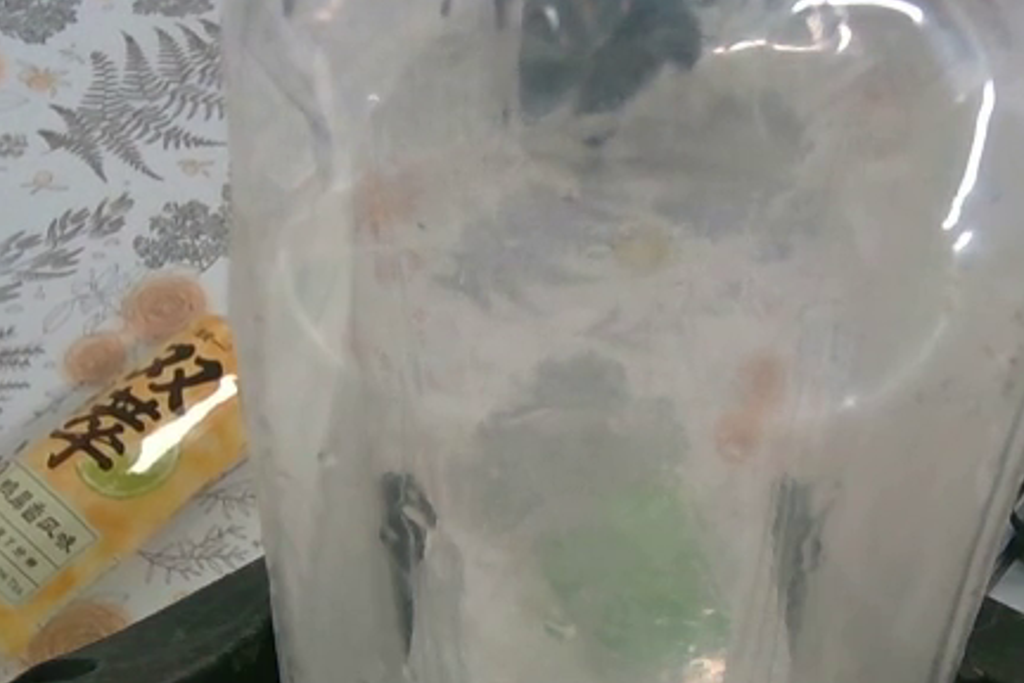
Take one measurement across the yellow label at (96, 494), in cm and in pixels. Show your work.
Actual size ≈ 5.9 cm
Edge pixels: (50, 433), (137, 549)
Size in the image = √((137 - 50)² + (549 - 433)²) = 145 px
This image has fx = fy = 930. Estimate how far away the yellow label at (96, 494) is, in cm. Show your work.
Depth = focal length × actual size / size in the image = 930 × 5.9 / 145 = 37.8 cm
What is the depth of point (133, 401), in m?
0.39
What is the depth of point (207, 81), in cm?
54.6
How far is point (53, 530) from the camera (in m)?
0.36
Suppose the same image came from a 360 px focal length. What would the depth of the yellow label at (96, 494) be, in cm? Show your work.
Depth = focal length × actual size / size in the image = 360 × 5.9 / 145 = 14.6 cm
